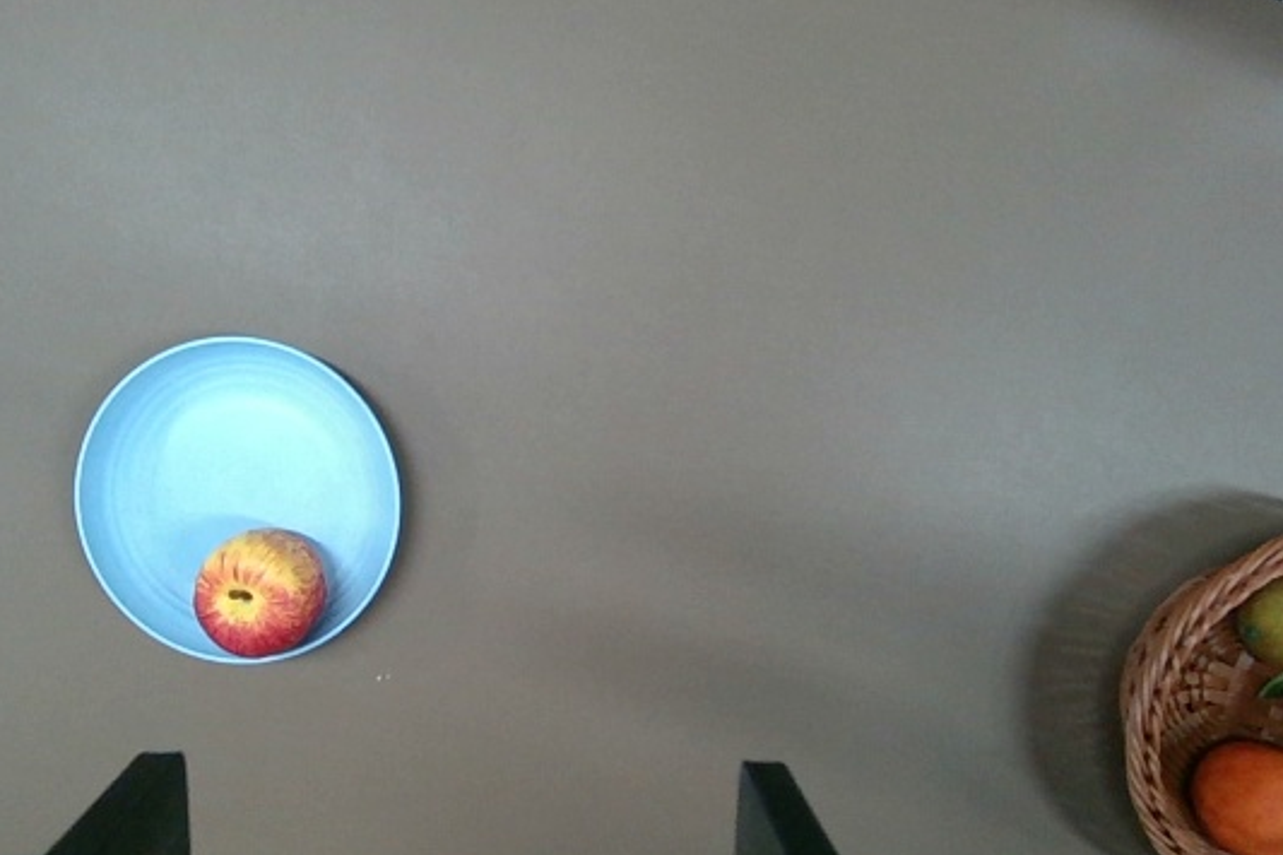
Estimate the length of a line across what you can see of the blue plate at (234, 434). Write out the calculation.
True span ≈ 19.8 cm
Opposite edges: (75, 500), (400, 500)
Span in pixels = 400 - 75 = 325 px
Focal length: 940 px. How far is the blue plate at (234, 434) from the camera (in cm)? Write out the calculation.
Distance from the camera = focal length · true span / span in pixels = 940 · 19.8 / 325 = 57.3 cm
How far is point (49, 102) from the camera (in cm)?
56.7
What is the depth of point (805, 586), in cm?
58.5
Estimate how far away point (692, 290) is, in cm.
56.9
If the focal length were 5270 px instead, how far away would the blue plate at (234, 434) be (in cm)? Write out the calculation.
Distance from the camera = focal length · true span / span in pixels = 5270 · 19.8 / 325 = 321.1 cm
